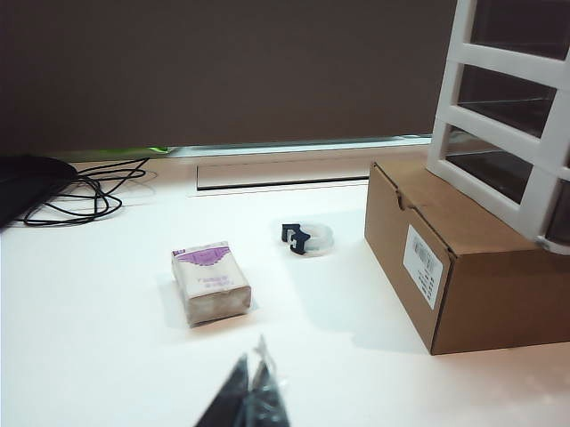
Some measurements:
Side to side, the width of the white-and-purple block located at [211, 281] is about 52 mm.
